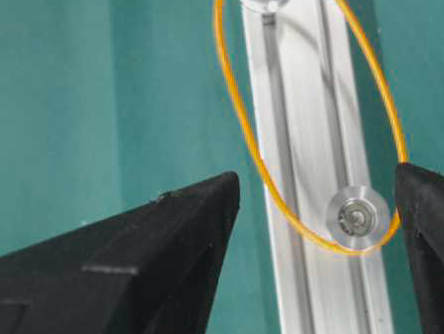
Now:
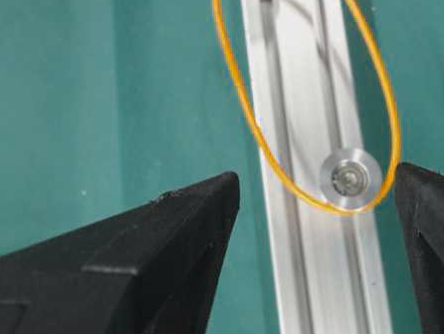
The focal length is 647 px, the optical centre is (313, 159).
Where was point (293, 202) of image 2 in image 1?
[298, 239]
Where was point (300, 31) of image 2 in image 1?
[304, 54]
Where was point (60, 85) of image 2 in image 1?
[57, 110]
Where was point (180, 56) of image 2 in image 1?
[181, 80]
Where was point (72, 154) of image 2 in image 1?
[70, 182]
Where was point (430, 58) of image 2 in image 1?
[437, 82]
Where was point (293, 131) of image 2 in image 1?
[297, 161]
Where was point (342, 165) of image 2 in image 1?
[350, 203]
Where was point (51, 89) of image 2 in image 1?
[48, 114]
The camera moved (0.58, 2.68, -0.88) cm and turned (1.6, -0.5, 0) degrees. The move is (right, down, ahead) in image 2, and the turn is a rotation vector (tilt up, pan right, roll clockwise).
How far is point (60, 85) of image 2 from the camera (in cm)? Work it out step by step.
In image 1: (57, 110)
Lens distortion: small
Corrected for the turn = (57, 110) rotated by (-1.6, 0.5, 0) degrees = (64, 128)
Disparity in y = 128 - 85 = 43 px
Pixels from centre = 128 - 159 = -31 px
Depth = (focal length × move down - pixels from centre × move ahead) / disparity = (647 × 2.68 - (-31) × (-0.88)) / 43 = (1733.96 - 27.28) / 43 = 1706.68 / 43 = 39.7 cm
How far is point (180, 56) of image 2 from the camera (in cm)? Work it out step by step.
In image 1: (181, 80)
Lens distortion: small
Corrected for the turn = (181, 80) rotated by (-1.6, 0.5, 0) degrees = (187, 98)
Disparity in y = 98 - 56 = 42 px
Pixels from centre = 98 - 159 = -61 px
Depth = (focal length × move down - pixels from centre × move ahead) / disparity = (647 × 2.68 - (-61) × (-0.88)) / 42 = (1733.96 - 53.68) / 42 = 1680.28 / 42 = 40.0 cm
